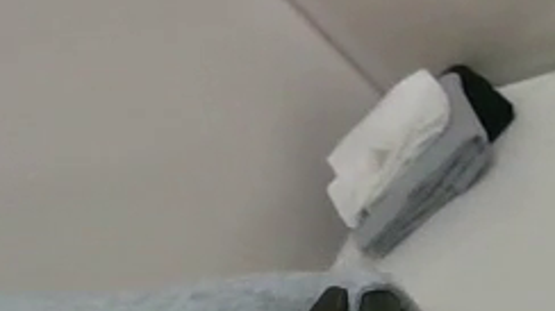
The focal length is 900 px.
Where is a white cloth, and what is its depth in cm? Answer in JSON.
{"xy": [406, 123], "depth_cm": 99.2}
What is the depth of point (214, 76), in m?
1.06
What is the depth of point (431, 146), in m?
0.95
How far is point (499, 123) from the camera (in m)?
0.96
